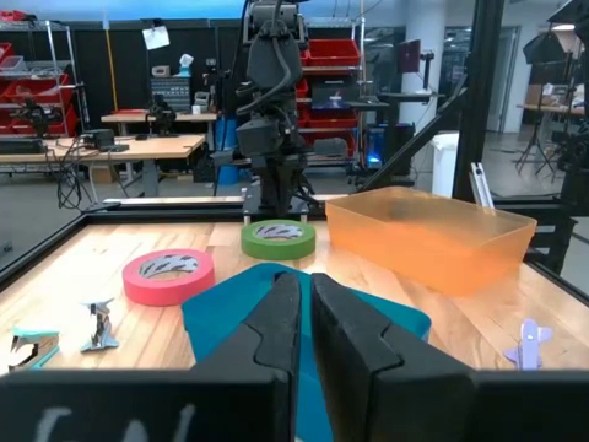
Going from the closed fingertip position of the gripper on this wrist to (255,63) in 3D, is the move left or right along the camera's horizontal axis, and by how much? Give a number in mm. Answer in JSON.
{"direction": "left", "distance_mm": 48}

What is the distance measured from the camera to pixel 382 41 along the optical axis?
3832mm

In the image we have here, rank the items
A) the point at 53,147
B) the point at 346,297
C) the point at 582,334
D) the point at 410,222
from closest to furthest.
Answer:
the point at 346,297
the point at 582,334
the point at 410,222
the point at 53,147

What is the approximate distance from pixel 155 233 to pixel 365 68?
360.8 cm

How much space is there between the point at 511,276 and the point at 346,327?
55.6 cm

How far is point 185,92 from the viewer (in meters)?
4.356

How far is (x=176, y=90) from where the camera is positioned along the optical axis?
14.238ft

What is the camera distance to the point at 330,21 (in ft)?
12.755

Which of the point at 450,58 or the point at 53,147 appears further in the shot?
the point at 450,58

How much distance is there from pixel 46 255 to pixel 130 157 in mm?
1416

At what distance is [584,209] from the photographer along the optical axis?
0.809m

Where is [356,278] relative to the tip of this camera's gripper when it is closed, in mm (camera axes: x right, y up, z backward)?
(79, -57, -431)

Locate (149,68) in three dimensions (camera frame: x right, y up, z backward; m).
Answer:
(-1.594, 1.670, -4.254)

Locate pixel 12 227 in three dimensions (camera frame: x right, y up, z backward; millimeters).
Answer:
(-2284, -54, -3062)

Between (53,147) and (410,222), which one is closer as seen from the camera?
(410,222)

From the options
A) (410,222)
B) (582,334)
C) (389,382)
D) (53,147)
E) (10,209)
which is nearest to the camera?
(389,382)

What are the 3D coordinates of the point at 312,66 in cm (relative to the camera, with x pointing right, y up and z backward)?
(16.5, 149.1, -387.3)

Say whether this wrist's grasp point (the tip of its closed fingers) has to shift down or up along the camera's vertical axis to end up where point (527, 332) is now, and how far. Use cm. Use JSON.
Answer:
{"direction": "down", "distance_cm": 7.9}

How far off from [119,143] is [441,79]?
9.640ft

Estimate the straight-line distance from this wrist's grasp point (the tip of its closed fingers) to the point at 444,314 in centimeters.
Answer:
39.4

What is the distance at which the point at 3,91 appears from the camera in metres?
4.082

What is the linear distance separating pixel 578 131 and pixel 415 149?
310 millimetres

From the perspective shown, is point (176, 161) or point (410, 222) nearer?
point (410, 222)

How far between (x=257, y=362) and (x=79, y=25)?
501.4 centimetres

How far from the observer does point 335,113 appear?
4.139 metres

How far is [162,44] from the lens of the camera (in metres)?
4.044

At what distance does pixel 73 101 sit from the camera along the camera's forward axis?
13.728 feet
